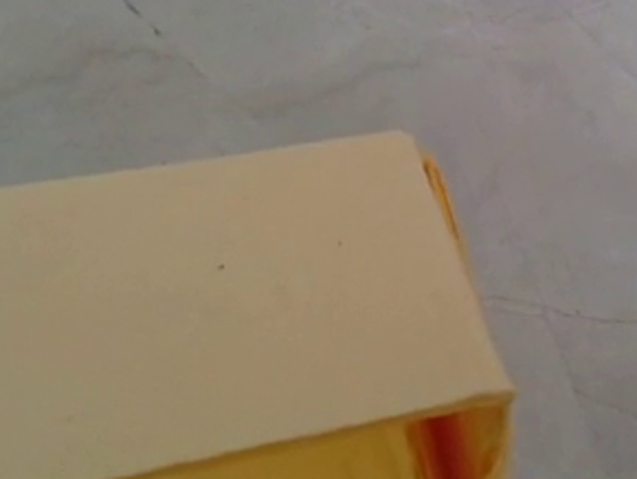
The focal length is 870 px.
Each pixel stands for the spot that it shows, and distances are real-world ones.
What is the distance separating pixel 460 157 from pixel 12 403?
134 mm

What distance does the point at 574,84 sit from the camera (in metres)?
0.193

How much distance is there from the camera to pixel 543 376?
166 millimetres

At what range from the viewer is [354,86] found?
195 millimetres

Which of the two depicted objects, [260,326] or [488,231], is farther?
[488,231]

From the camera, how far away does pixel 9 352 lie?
7.0 cm

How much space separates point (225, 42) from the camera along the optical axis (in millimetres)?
200

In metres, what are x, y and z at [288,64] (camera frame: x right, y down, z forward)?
(-0.006, -0.039, 0.198)

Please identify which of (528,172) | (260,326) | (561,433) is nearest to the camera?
(260,326)

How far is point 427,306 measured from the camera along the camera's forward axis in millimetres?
68

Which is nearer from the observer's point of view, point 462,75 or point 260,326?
point 260,326

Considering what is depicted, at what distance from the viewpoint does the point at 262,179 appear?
8.0cm

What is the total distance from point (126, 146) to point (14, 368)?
126 mm

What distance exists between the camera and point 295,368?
6.6cm

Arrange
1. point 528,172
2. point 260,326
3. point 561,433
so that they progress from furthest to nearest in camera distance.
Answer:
1. point 528,172
2. point 561,433
3. point 260,326

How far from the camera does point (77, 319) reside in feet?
0.235

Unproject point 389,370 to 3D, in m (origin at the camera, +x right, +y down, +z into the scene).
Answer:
(0.005, 0.010, 0.064)

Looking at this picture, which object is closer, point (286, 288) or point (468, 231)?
point (286, 288)

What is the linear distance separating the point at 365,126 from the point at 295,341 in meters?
0.128

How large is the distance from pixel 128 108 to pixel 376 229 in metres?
0.131

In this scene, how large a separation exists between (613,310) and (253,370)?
0.123m

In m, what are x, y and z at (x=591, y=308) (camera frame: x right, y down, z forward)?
(0.056, 0.014, 0.171)
